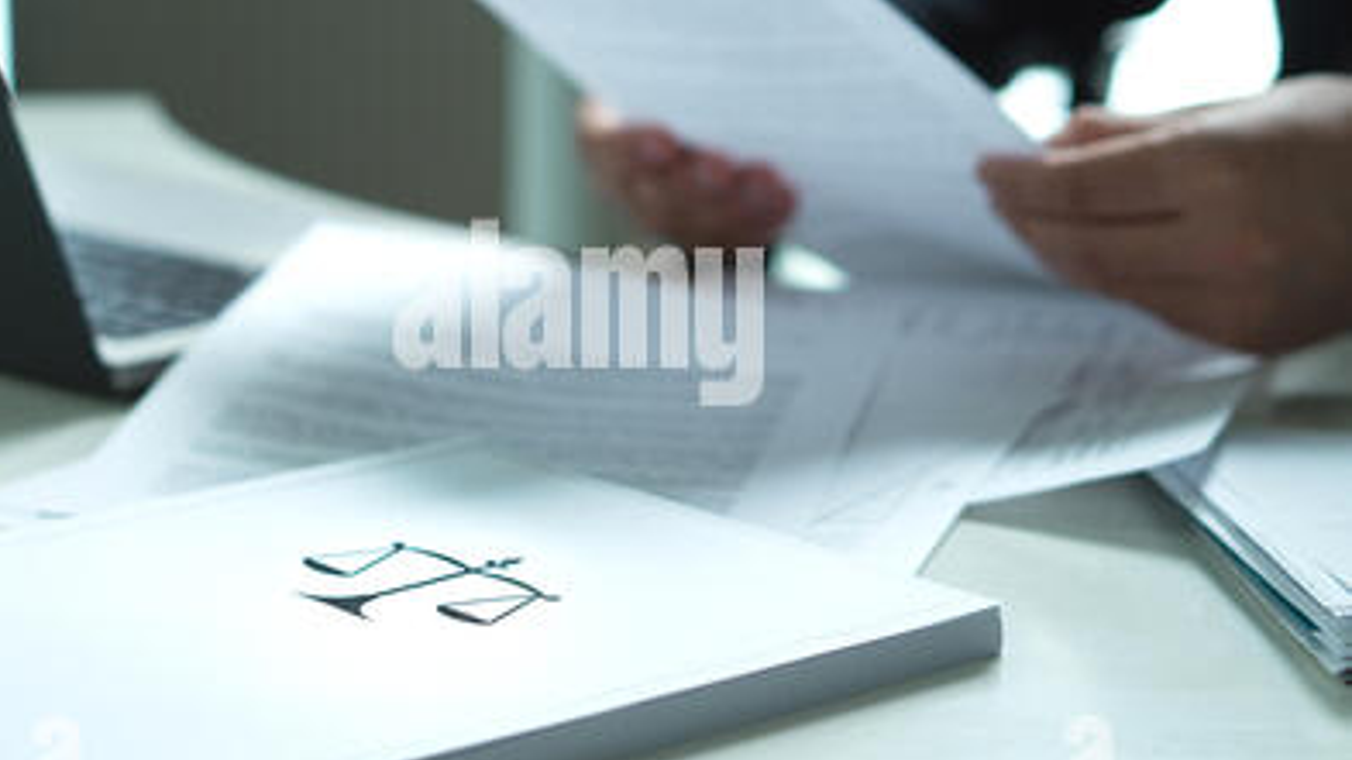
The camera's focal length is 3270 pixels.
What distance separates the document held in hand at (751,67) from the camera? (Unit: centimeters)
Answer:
111.5 centimeters.
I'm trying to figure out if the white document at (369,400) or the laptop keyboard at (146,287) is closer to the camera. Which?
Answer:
The white document.
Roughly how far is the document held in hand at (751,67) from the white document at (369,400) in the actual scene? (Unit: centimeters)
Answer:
19.8 centimeters.
